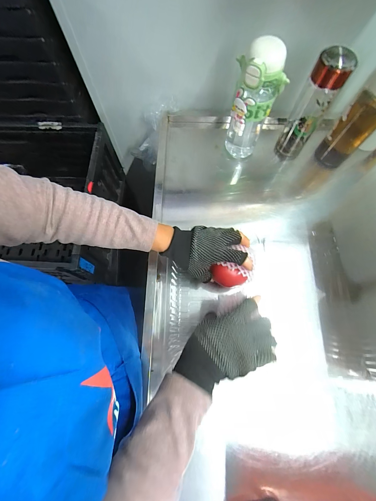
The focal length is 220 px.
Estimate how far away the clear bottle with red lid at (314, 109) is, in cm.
48.2
